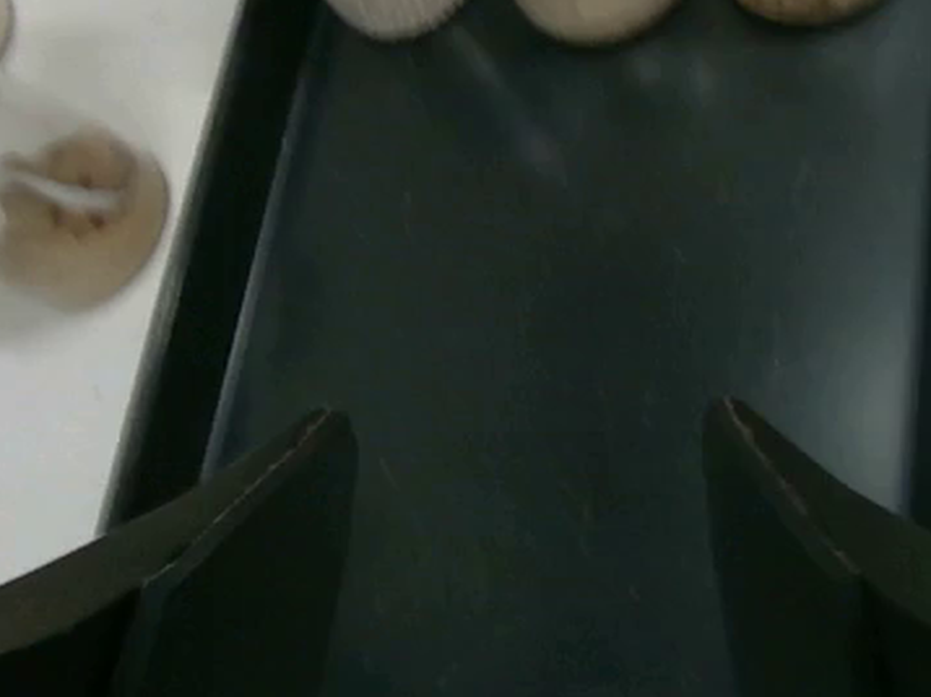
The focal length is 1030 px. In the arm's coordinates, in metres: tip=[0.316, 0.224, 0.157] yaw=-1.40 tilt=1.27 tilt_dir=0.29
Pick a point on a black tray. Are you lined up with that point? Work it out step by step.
Black tray: pixel (490, 240)
Spot straight below the gripper: (722, 545)
Offset right in the image ≈ -0.065 m
Offset up in the image ≈ 0.095 m
Image right, in the arm's axes = (cos(yaw), sin(yaw)) = (cos(-1.40), sin(-1.40)) = (0.170, -0.985)
Image up, in the arm's axes = (-sin(yaw), cos(yaw)) = (0.985, 0.170)
Move = offset right × image right + offset up × image up = -0.065 × (0.170, -0.985) + 0.095 × (0.985, 0.170) = (0.083, 0.080) m
Goal = tip + move = (0.316, 0.224) + (0.083, 0.080) = (0.399, 0.304) m
Length of the move = √(0.083² + 0.080²) = 0.115 m
Lined up (within 0.02 m)? 0.115 ≥ 0.02, so no
